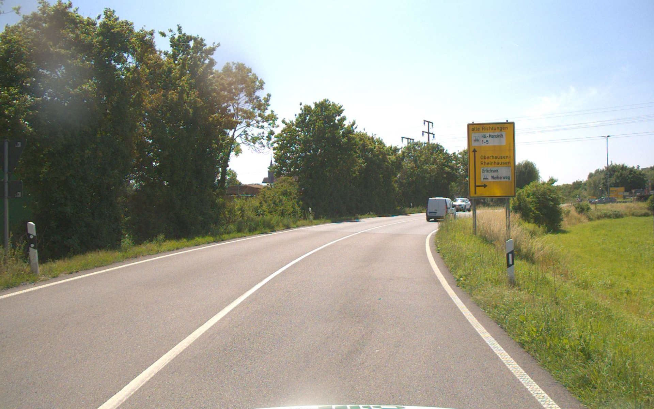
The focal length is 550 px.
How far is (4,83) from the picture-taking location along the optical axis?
13.3 m

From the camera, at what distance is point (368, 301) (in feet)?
28.4

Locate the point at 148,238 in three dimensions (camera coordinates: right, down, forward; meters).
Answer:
(-6.46, 1.23, 19.29)

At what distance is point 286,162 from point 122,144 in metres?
25.6

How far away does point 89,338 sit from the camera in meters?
6.10

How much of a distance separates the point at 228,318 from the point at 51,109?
9426mm

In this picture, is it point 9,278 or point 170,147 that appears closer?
point 9,278

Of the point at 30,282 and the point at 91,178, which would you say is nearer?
the point at 30,282

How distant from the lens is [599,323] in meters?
6.94

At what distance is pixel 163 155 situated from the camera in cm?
1987

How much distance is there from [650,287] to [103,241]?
53.0 ft

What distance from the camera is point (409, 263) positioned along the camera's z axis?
14003 millimetres

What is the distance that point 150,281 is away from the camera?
10.0 meters

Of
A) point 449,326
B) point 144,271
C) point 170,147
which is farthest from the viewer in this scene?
point 170,147

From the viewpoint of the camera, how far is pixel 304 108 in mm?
42076

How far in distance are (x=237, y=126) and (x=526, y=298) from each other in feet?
60.1

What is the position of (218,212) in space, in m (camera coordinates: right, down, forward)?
(-5.49, 0.51, 26.61)

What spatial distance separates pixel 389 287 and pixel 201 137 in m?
15.1

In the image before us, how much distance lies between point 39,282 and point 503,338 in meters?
7.87

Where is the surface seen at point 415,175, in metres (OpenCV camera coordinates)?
(10.41, -3.11, 68.78)

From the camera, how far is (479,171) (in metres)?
21.6

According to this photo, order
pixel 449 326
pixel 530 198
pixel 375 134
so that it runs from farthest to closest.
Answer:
1. pixel 375 134
2. pixel 530 198
3. pixel 449 326
